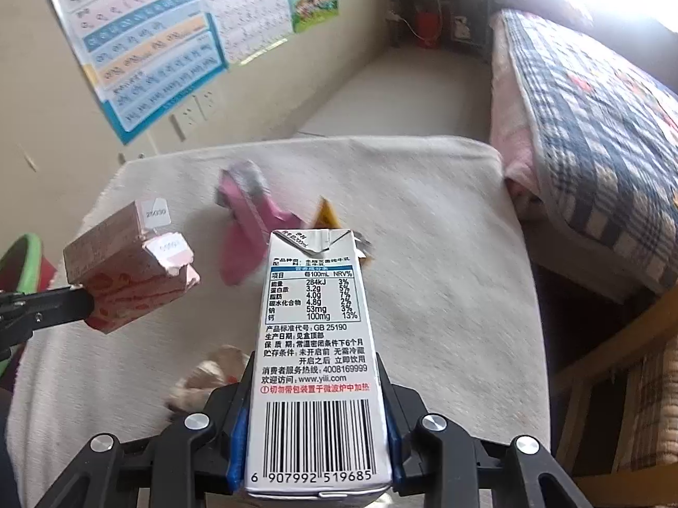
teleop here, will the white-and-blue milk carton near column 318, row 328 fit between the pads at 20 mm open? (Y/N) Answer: N
